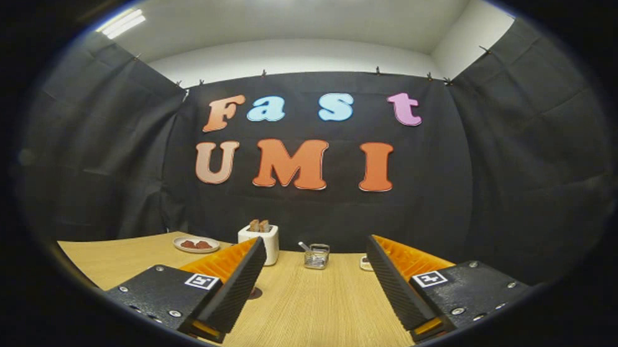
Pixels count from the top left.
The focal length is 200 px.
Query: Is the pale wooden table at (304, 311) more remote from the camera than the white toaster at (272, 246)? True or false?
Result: False
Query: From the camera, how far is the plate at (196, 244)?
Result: 74.4 centimeters
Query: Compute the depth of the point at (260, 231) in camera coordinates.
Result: 71.3 centimeters
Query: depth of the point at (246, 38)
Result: 174.3 centimeters
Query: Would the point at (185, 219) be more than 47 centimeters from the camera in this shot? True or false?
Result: True
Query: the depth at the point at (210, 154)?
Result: 106.5 centimeters
